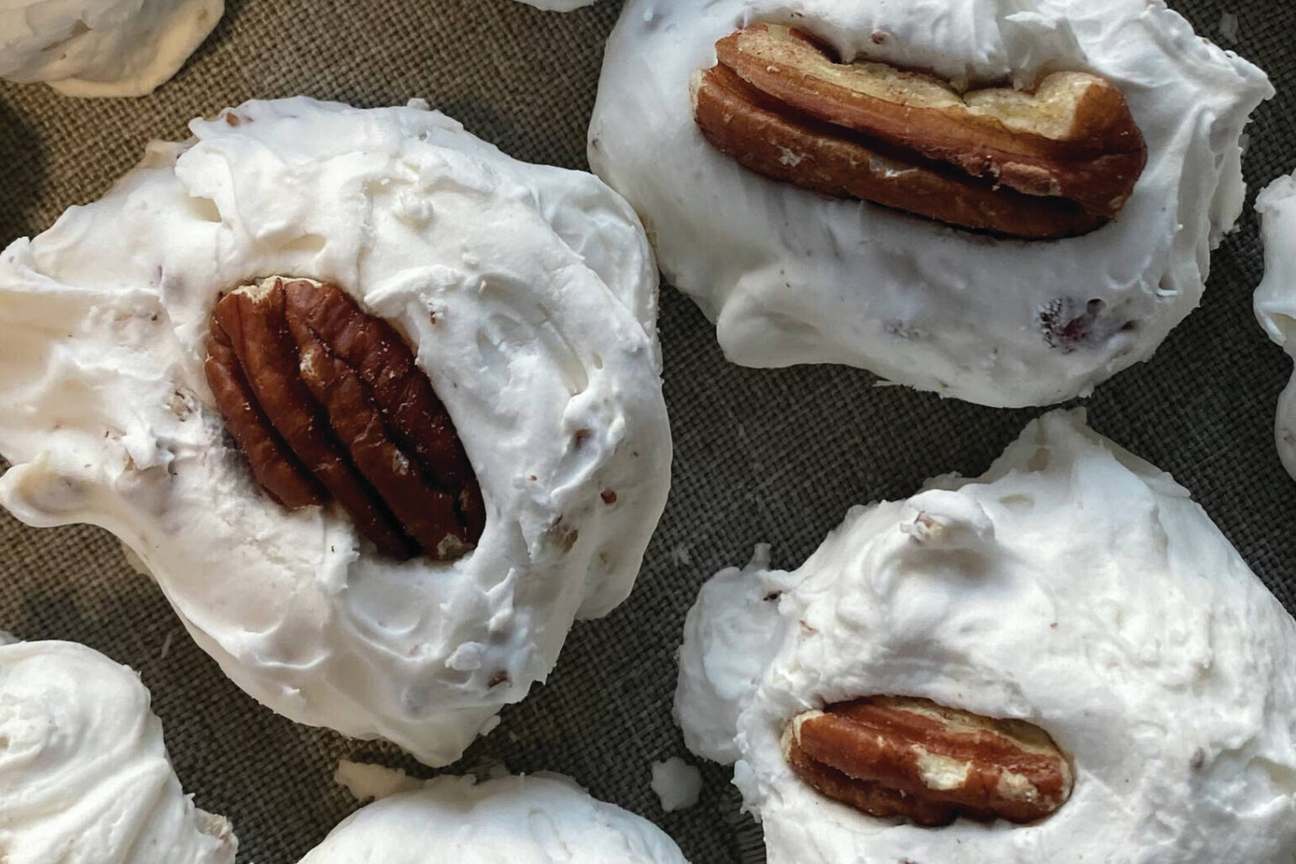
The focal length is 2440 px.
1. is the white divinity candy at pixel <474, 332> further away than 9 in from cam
nope
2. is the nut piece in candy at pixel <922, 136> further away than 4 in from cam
yep
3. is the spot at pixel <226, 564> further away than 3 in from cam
yep
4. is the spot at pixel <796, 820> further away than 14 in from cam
nope
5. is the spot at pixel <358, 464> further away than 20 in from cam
nope
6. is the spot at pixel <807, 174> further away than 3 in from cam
yep
